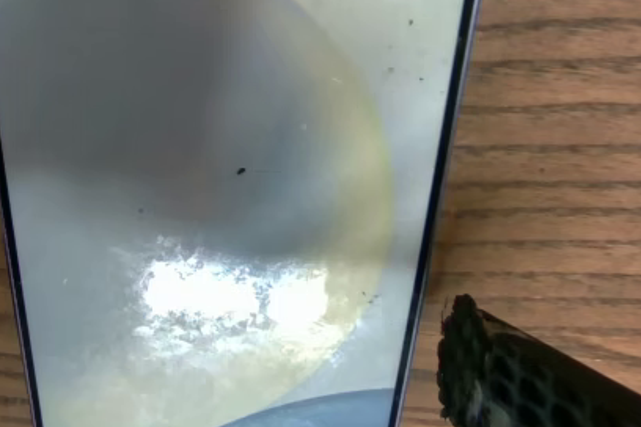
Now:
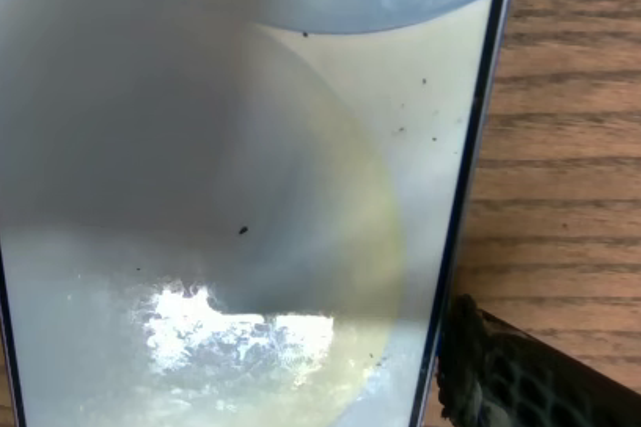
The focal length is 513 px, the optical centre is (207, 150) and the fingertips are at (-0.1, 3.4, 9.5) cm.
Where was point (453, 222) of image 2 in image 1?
[439, 163]
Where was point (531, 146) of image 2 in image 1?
[510, 93]
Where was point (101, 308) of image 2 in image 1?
[104, 250]
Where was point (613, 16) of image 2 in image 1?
out of view
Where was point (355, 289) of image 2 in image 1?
[349, 230]
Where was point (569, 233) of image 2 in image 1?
[546, 177]
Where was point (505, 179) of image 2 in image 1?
[485, 125]
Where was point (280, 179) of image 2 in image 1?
[275, 120]
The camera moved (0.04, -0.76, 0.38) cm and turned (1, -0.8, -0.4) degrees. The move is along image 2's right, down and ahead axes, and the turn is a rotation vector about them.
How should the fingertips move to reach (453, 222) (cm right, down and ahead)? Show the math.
Match in image 1: (439, 163)
Lens distortion: small
Corrected for the turn = (439, 163) rotated by (-1, 0.8, 0.4) degrees = (448, 174)
Disparity in y = 174 − 222 = -48 px
Pixels from centre = 174 − 150 = 24 px
Depth = (focal length × move down − pixels from centre × move ahead) / disparity = (513 × (-0.76) − 24 × 0.38) / (-48) = (-389.88 − 9.12) / (-48) = -399 / (-48) = 8.3 cm
Right of the camera = (x − centre x) × depth / focal length = (453 − 207) × 8.3 / 513 = 4.0 cm
Down from the camera = (y − centre y) × depth / focal length = (222 − 150) × 8.3 / 513 = 1.2 cm
From the fingertips = (right, down, depth) − fingertips = (4.0, 1.2, 8.3) − (-0.1, 3.4, 9.5) = (4.1, -2.2, -1.2) cm
Between the fingers? no
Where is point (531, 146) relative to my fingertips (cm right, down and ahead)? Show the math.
Match in image 1: (510, 93)
Lens distortion: small
Corrected for the turn = (510, 93) rotated by (-1, 0.8, 0.4) degrees = (520, 104)
Disparity in y = 104 − 146 = -42 px
Pixels from centre = 104 − 150 = -46 px
Depth = (focal length × move down − pixels from centre × move ahead) / disparity = (513 × (-0.76) − (-46) × 0.38) / (-42) = (-389.88 − (-17.48)) / (-42) = -372.4 / (-42) = 8.9 cm
Right of the camera = (x − centre x) × depth / focal length = (531 − 207) × 8.9 / 513 = 5.6 cm
Down from the camera = (y − centre y) × depth / focal length = (146 − 150) × 8.9 / 513 = -0.1 cm
From the fingertips = (right, down, depth) − fingertips = (5.6, -0.1, 8.9) − (-0.1, 3.4, 9.5) = (5.7, -3.5, -0.6) cm
Between the fingers? no
